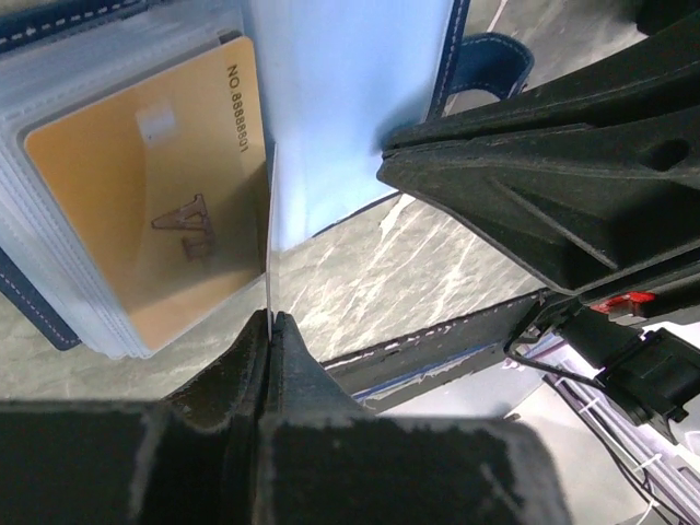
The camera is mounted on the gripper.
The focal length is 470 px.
In camera coordinates, the orange-gold card at <150, 159> has a depth of 4 inches.
The span of the orange-gold card at <150, 159> from edge to edge is 2 inches.
